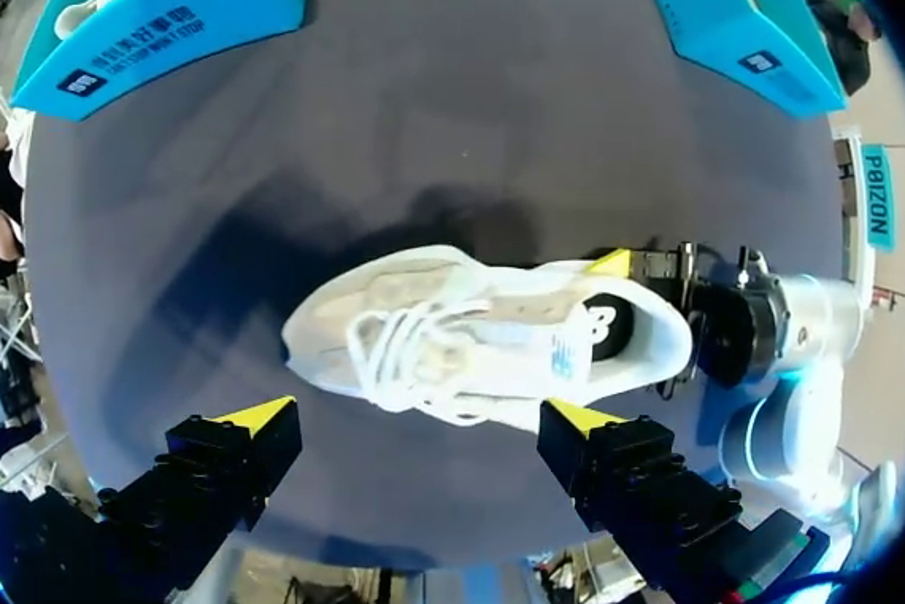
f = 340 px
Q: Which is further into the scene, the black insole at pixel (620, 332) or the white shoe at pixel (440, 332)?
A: the black insole
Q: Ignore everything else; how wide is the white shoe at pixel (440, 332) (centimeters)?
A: approximately 9.8 cm
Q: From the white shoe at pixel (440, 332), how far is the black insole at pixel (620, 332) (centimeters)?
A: approximately 16.1 cm
